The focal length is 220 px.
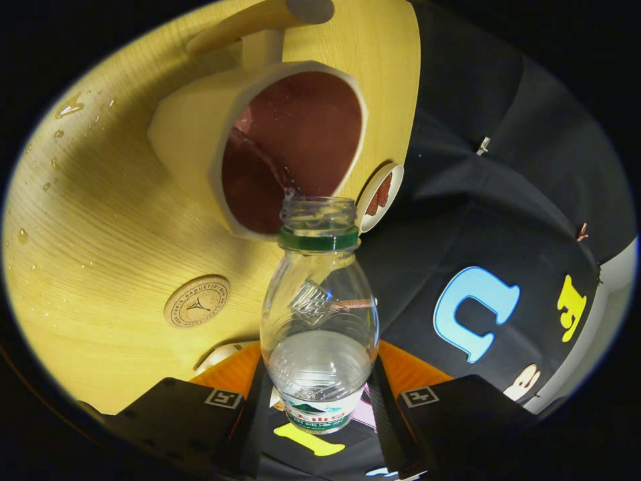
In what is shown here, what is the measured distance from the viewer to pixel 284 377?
0.293 ft

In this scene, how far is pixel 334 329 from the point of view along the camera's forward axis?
0.087 meters

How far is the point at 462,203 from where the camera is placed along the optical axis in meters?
0.673

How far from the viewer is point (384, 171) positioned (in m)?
0.467

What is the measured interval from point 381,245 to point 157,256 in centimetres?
59.4

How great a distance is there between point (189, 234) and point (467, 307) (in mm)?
695

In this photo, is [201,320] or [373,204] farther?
[373,204]

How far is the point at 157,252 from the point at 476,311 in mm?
746

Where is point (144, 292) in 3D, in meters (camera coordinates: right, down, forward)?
(-0.166, 0.053, 0.151)

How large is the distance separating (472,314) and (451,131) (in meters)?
0.800

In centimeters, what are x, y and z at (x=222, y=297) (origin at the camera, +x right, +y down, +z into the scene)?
(-12.7, 8.4, 25.5)

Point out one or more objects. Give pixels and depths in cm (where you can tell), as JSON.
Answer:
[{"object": "round cork coaster", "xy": [197, 301], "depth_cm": 21.7}, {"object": "wooden table", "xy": [102, 220]}, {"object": "clear plastic bottle", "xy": [318, 321]}, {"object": "pale cup", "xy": [189, 133]}, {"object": "small round white dish", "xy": [378, 197]}]

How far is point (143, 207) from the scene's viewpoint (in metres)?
0.121

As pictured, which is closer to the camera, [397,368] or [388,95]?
[397,368]

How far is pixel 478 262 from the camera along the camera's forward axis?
0.567 meters

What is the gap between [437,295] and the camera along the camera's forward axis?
55.2 centimetres

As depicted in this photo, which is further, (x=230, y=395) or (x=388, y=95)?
(x=388, y=95)

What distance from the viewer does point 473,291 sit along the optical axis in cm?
53.3
